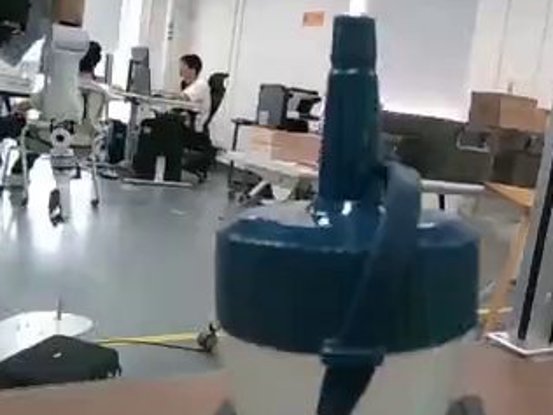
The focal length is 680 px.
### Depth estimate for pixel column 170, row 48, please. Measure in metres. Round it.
6.78

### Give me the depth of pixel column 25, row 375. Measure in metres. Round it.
1.63

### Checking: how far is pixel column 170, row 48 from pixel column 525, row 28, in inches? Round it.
140

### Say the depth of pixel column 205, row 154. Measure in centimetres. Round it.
643

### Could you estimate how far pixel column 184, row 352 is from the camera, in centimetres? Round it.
259

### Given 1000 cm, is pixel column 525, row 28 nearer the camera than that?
yep

